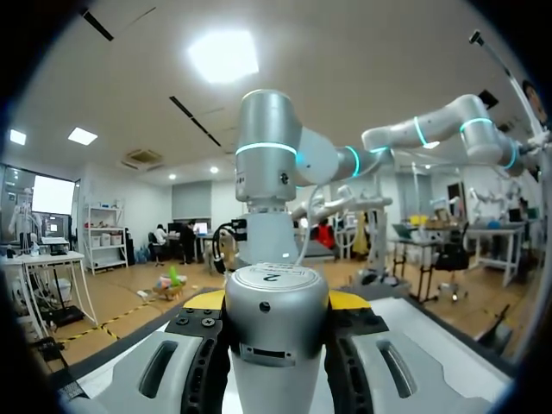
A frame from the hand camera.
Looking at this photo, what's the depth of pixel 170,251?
It's about 4512 mm away.
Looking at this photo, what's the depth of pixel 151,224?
It's about 4593 mm away.
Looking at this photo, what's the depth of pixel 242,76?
It's about 1624 mm away.
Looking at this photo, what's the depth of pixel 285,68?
It's about 1549 mm away.
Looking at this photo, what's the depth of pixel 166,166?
It's about 3901 mm away.
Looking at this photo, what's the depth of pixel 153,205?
It's about 4700 mm away.
